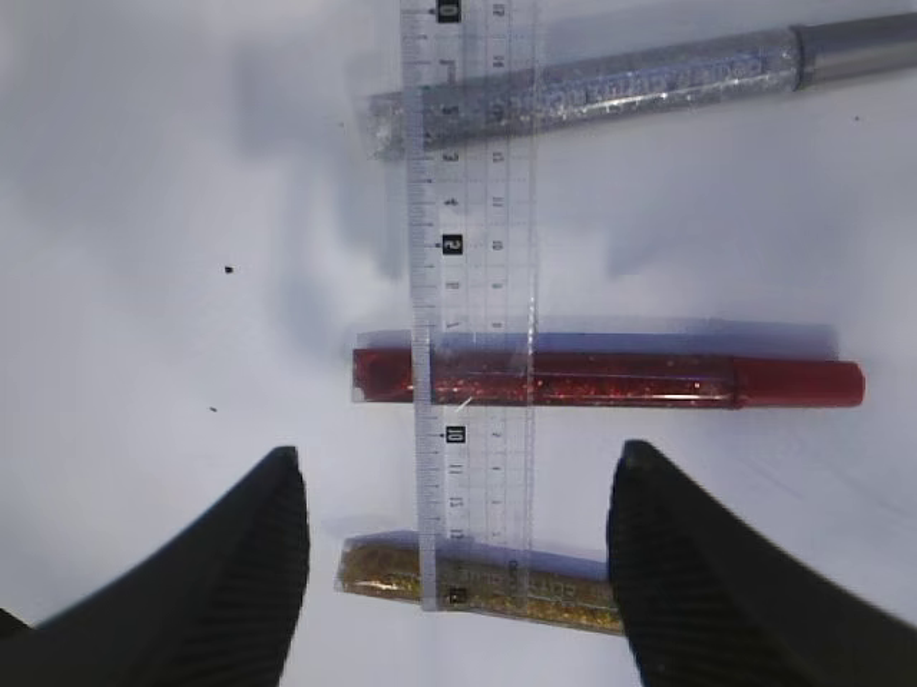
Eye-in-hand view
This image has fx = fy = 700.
[INFO] the ruler seen at 469,189 fingertip range: 2.8 inches.
